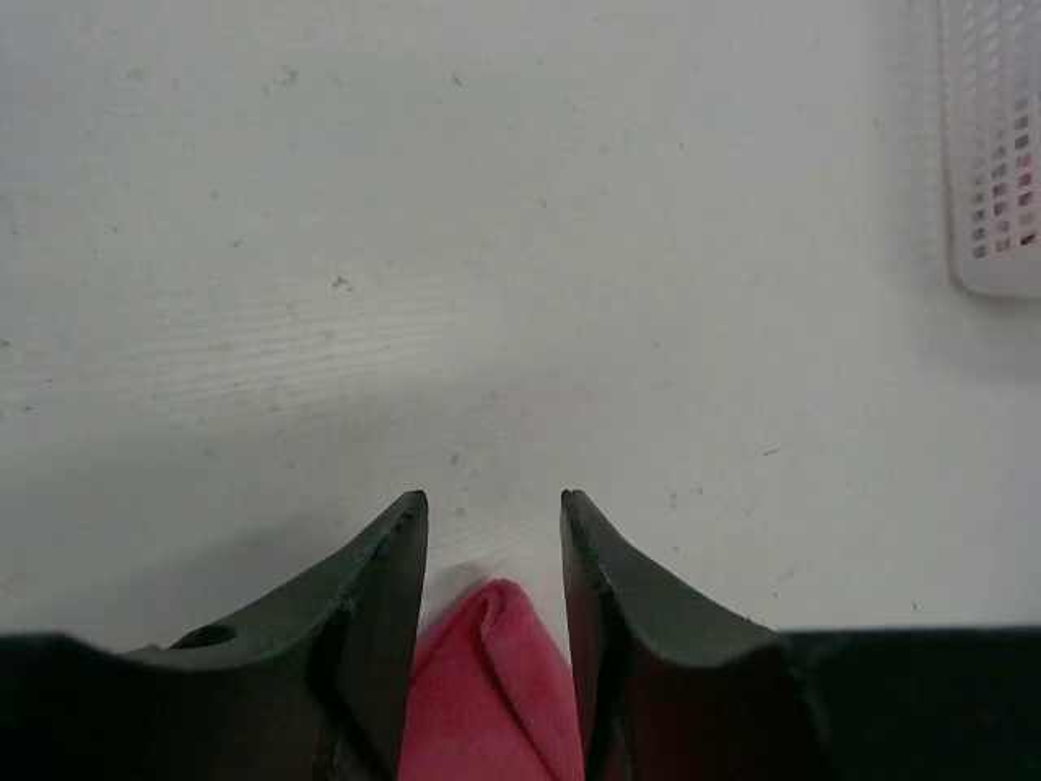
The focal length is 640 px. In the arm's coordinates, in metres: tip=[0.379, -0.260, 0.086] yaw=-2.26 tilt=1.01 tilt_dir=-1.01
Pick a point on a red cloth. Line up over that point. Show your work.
Red cloth: at (493, 716)
Where the gripper would land: (405, 486)
Offset right in the picture ≈ 0.031 m
Offset up in the picture ≈ -0.079 m
Picture right, in the arm's axes = (cos(yaw), sin(yaw)) = (cos(-2.26), sin(-2.26)) = (-0.636, -0.772)
Picture up, in the arm's axes = (-sin(yaw), cos(yaw)) = (0.772, -0.636)
Move = offset right · picture right + offset up · picture up = 0.031 · (-0.636, -0.772) + (-0.079) · (0.772, -0.636) = (-0.081, 0.026) m
New position = tip + move = (0.379, -0.260) + (-0.081, 0.026) = (0.298, -0.234) m
Distance to move = √((-0.081)² + 0.026²) = 0.085 m
Lined up to begin with (within 0.02 m)? 0.085 ≥ 0.02, so no
